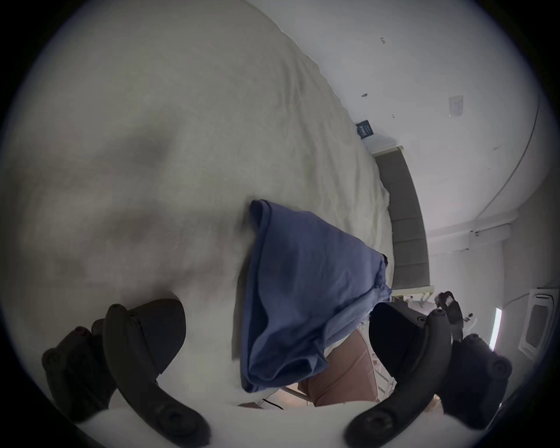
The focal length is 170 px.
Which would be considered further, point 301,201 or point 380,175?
point 380,175

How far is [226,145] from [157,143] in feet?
0.176

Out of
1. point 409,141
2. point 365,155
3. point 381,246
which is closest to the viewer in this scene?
point 381,246

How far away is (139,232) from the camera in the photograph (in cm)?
6.4

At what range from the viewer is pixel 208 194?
9.9 centimetres

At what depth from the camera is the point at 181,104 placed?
0.085 metres

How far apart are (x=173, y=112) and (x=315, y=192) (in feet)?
0.613

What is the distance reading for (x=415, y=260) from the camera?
33.68 inches

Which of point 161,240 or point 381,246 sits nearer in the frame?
point 161,240

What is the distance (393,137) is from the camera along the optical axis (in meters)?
1.090

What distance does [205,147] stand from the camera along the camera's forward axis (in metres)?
0.100

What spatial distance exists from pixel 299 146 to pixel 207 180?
151 millimetres

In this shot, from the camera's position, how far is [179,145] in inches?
3.34

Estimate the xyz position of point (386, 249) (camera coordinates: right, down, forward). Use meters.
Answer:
(0.623, 0.148, 0.836)

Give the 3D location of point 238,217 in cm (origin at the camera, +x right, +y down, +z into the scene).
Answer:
(-3.0, -0.5, 11.6)

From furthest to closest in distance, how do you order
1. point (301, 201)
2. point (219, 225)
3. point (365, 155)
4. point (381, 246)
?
1. point (365, 155)
2. point (381, 246)
3. point (301, 201)
4. point (219, 225)

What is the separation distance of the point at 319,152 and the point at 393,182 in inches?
46.84

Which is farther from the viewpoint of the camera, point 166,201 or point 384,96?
point 384,96

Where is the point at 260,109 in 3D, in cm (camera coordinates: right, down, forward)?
(-2.1, -12.7, 15.4)

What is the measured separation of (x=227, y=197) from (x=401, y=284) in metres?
1.218

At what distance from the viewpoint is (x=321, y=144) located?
0.274m

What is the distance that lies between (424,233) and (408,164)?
977 millimetres

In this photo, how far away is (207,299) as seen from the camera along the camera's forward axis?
0.289 ft
